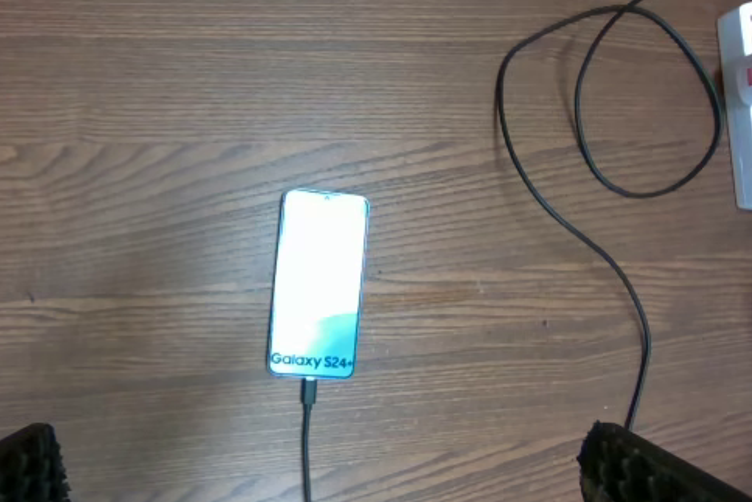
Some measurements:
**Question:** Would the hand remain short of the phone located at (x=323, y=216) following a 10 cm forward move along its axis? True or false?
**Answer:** True.

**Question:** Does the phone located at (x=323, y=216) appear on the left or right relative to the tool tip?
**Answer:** Right.

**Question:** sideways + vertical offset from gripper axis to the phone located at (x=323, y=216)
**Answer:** Right: 1.5 cm; down: 7.5 cm.

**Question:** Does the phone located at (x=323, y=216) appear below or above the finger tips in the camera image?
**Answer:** Above.

